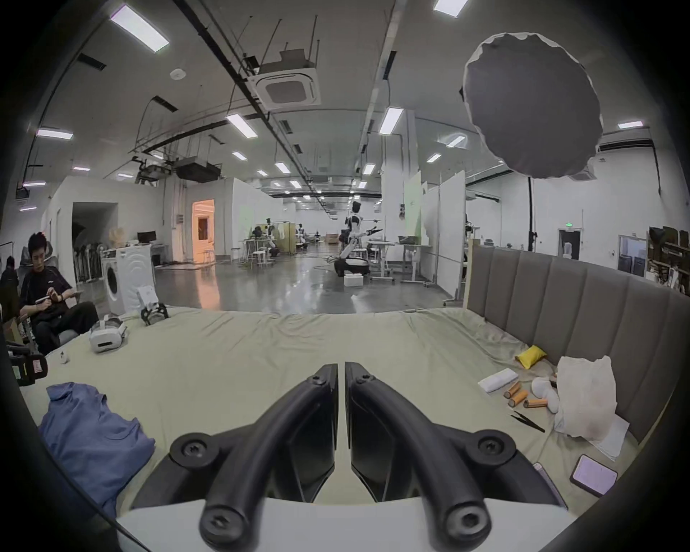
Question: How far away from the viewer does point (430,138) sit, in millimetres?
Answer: 5430 mm.

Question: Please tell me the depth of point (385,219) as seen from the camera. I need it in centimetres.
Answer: 568.1 cm.

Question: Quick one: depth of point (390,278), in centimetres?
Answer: 374.8 cm.

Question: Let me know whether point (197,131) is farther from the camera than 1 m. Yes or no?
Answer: Yes.

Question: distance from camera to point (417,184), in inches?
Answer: 138.1 in.

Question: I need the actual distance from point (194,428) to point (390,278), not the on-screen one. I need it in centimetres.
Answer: 367.8 cm.

